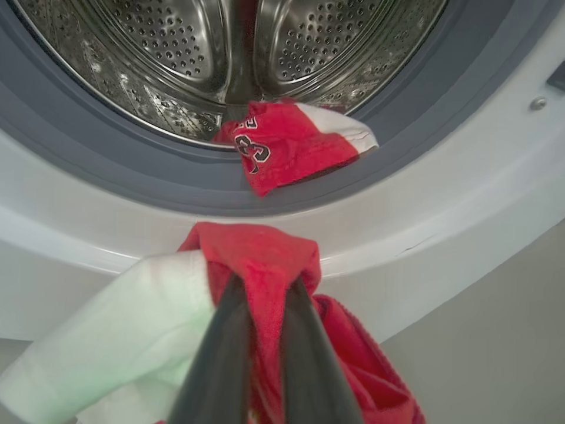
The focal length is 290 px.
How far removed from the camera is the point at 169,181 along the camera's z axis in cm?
20.6

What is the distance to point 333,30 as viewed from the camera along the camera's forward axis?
0.43 m

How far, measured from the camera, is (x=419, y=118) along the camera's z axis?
0.19m

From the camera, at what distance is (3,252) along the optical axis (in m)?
0.21

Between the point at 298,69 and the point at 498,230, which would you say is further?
the point at 298,69

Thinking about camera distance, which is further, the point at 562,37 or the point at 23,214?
the point at 23,214

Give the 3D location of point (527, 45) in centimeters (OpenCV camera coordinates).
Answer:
(13.1, -8.9, 15.3)

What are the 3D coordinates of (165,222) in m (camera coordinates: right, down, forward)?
(-0.097, 0.009, 0.233)

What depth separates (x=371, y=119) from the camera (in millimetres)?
219

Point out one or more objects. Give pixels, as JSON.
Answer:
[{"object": "pinched garment", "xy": [258, 252]}]

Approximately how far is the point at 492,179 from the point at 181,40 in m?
0.42

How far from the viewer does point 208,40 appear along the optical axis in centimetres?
41.6

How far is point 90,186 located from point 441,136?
0.804 ft

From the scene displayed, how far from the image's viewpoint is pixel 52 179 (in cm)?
18.8

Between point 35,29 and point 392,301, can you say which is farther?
point 392,301

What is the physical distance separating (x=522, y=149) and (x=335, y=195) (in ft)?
0.43

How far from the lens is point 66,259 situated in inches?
8.98

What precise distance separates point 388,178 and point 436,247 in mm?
89
